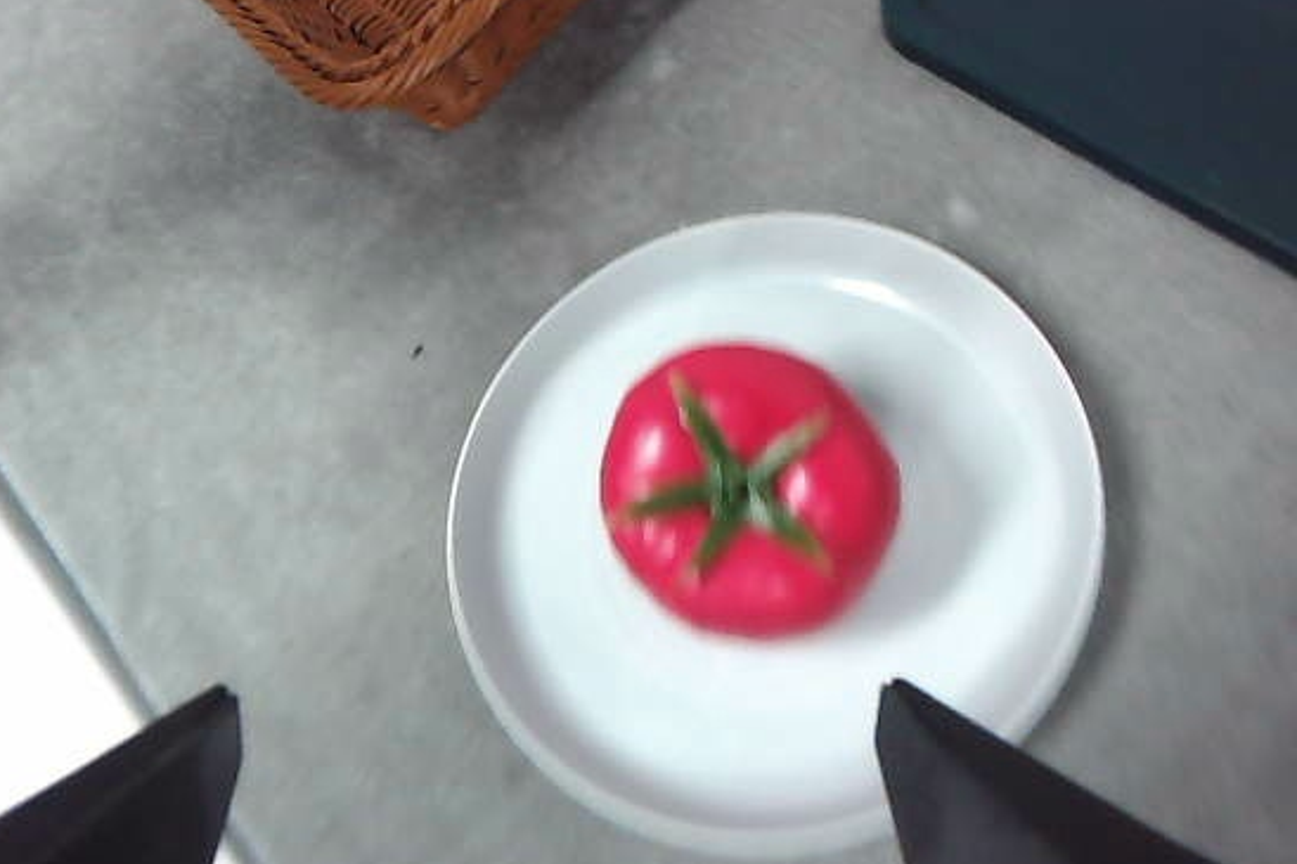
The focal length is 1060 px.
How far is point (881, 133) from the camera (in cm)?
35.2
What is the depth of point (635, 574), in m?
0.280
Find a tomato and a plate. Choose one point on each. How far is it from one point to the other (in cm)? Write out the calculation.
Tomato: pixel (753, 498), depth ≈ 26.2 cm
Plate: pixel (725, 746), depth ≈ 30.0 cm
Gap in the image plane ≈ 7.1 cm
Depth gap = 30.0 − 26.2 = 3.8 cm
Distance = √(gap in the image plane² + depth gap²) = √(7.1² + 3.8²) = 8.1 cm
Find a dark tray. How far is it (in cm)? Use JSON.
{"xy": [1125, 24], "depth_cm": 33.0}
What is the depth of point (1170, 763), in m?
0.265
